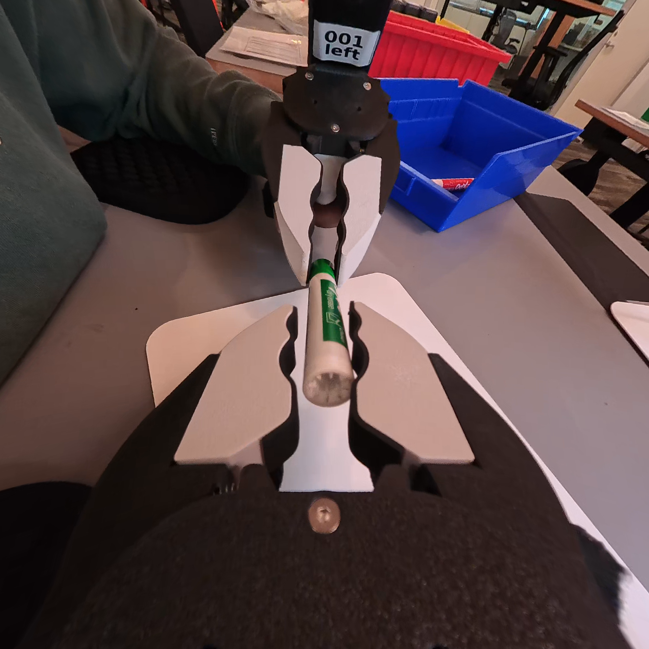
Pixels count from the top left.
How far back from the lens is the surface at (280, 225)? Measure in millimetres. 177 mm
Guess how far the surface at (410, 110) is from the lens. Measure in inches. 17.1 in
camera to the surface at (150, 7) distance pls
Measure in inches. 112.2 in
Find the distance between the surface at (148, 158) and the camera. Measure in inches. 12.1 in
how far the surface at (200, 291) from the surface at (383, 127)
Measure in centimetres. 18.7 cm
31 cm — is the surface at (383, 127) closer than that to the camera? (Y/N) Y
